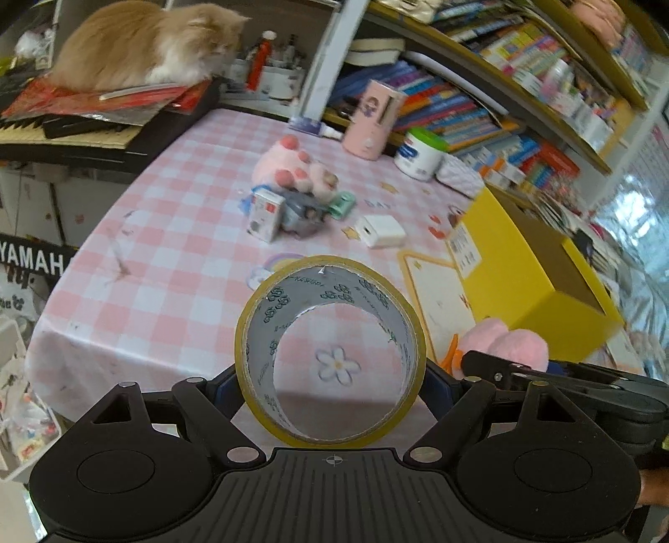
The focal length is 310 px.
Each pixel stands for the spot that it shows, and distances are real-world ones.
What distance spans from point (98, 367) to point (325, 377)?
19.7cm

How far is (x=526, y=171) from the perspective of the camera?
2.598 feet

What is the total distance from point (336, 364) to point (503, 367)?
0.148m

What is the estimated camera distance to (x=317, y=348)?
269mm

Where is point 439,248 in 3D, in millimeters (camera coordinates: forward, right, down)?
(468, 161, -62)

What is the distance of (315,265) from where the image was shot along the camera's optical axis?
137 mm

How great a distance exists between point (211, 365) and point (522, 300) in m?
0.317

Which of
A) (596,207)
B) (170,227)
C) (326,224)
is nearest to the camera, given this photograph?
(170,227)

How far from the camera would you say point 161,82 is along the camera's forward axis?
0.410 meters

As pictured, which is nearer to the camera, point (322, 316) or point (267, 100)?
point (322, 316)

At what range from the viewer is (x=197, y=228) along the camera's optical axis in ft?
1.025

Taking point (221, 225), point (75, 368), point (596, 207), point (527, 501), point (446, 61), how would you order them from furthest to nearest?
point (596, 207), point (446, 61), point (221, 225), point (75, 368), point (527, 501)

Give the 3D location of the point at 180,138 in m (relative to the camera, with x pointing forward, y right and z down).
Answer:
(0.433, -0.261, -0.252)

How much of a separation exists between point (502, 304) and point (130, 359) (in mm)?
383

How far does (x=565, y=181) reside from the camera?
77.7cm

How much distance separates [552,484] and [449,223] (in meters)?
0.558

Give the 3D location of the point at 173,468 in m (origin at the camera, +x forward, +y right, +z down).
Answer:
(0.051, -0.034, 0.037)

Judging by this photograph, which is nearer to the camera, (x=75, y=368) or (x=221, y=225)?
(x=75, y=368)

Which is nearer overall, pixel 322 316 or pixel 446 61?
pixel 322 316

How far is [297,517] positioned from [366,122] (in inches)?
25.16

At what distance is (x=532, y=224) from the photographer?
45.1cm

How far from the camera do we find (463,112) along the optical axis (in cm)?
68.0

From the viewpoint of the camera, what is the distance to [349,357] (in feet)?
0.901
